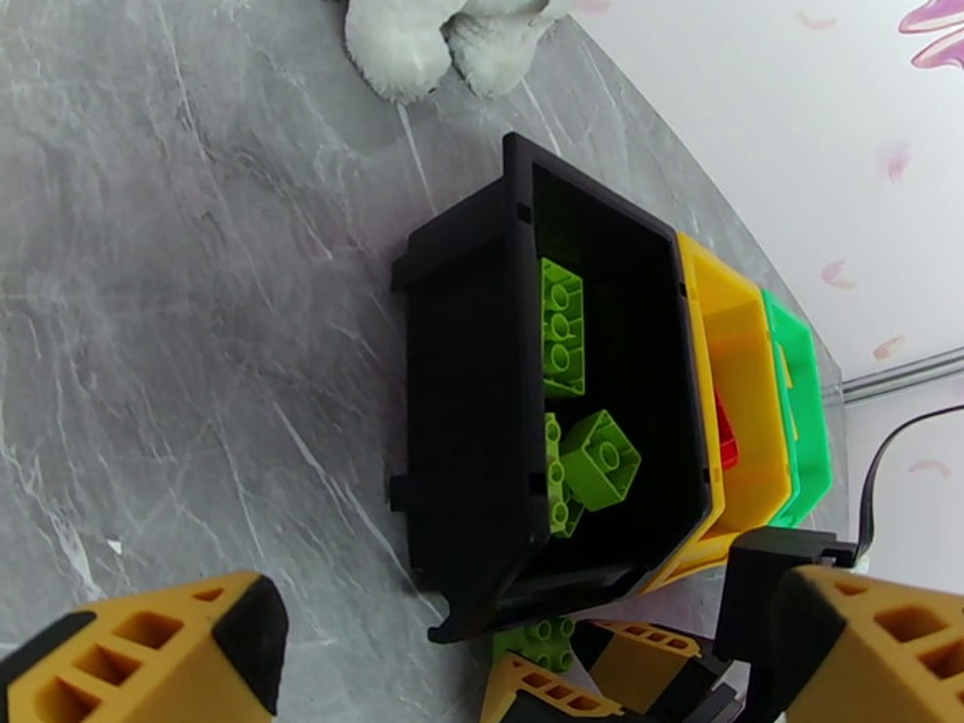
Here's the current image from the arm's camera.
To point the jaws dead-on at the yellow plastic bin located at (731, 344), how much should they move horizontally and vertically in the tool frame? Right: 134 mm, down: 97 mm.
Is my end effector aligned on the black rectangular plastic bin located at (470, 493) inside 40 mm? No.
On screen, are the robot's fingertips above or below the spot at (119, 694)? Above.
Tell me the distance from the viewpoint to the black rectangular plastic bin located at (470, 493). 180 mm.
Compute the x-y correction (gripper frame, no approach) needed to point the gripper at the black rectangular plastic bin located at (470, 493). Left: 21 mm, down: 46 mm.
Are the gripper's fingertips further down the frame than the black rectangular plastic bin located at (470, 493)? Yes.
